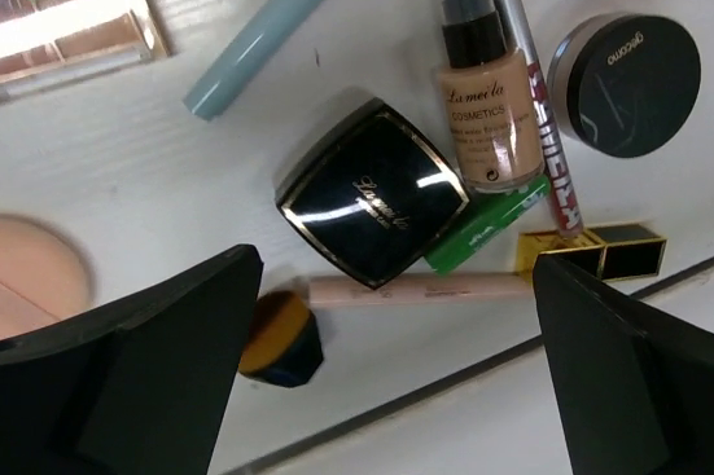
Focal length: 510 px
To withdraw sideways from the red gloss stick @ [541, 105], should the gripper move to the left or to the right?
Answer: left
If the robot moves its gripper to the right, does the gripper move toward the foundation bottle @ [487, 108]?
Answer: yes
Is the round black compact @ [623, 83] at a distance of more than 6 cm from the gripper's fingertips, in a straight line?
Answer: yes
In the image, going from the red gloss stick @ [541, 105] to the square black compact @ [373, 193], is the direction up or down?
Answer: down
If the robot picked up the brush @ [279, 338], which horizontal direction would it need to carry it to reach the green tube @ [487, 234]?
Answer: right
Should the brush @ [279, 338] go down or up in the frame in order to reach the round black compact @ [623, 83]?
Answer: up
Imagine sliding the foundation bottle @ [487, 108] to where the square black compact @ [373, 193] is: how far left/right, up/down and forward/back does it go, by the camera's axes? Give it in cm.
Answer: left: 4.5 cm, down: 3.3 cm and forward: 1.5 cm
